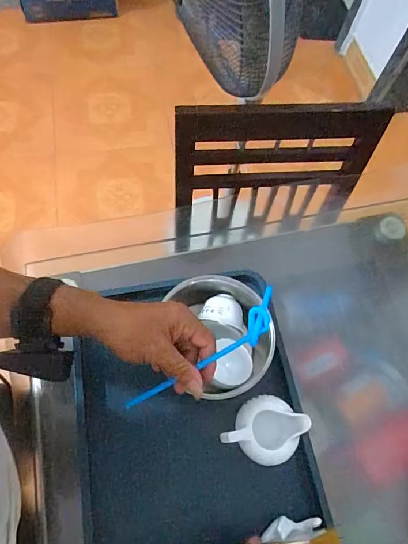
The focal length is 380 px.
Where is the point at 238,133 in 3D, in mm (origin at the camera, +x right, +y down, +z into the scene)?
(53, -213, 575)

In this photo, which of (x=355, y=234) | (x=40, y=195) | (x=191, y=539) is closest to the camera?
(x=191, y=539)

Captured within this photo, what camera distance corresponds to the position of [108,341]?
0.37 metres

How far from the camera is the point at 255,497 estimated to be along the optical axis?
1.693ft

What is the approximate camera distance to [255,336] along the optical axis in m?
0.40

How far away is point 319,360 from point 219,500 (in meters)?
0.29

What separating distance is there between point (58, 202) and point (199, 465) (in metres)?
1.28

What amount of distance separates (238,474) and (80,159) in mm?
1469

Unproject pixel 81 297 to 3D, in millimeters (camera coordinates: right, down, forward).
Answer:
(-120, 25, 373)

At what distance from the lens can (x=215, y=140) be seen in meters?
0.58

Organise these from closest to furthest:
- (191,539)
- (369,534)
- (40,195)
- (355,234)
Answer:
(191,539), (369,534), (355,234), (40,195)

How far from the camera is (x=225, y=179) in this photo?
65.9 cm

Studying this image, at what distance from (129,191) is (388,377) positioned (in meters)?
1.25

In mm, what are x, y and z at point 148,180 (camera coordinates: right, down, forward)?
(-242, -399, 1629)

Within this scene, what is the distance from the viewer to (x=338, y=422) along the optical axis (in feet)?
2.18

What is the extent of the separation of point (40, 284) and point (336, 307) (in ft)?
1.65

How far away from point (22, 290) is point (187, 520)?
1.229 feet

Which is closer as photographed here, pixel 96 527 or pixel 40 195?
pixel 96 527

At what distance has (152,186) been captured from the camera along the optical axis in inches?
63.51

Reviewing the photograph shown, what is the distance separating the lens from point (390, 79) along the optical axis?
1720mm

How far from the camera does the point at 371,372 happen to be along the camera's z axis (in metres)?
0.67

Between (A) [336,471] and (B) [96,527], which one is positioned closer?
(B) [96,527]
